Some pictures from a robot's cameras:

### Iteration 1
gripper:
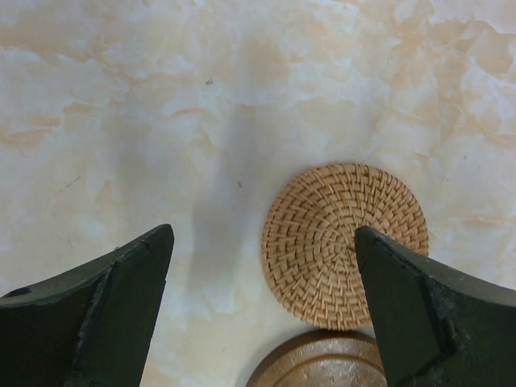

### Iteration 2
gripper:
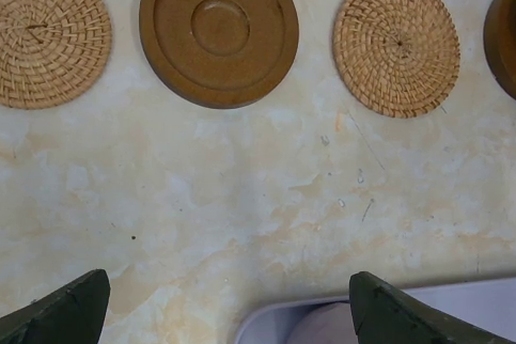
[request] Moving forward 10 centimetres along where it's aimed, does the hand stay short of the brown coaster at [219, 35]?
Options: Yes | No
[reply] Yes
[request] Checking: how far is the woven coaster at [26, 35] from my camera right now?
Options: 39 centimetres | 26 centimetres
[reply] 26 centimetres
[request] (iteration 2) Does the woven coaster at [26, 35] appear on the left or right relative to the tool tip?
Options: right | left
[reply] left
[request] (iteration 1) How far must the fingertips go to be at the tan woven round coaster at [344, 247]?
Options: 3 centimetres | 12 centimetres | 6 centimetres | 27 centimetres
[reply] 6 centimetres
